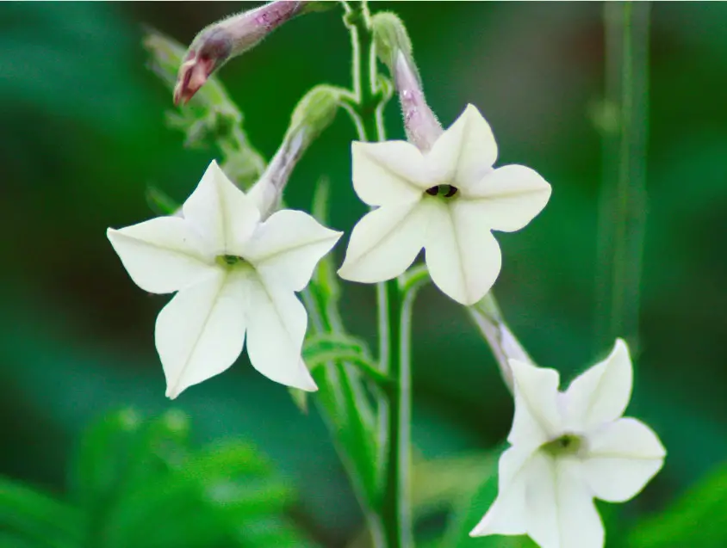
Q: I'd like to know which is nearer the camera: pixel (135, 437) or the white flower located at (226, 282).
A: the white flower located at (226, 282)
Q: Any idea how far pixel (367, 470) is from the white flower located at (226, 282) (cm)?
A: approximately 6.9 centimeters
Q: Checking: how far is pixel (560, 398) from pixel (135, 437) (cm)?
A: approximately 11.9 centimeters
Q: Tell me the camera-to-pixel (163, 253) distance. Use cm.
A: approximately 28.7 centimeters
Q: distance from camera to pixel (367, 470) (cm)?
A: approximately 33.5 centimeters
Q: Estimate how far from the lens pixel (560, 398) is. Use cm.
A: approximately 29.8 centimeters
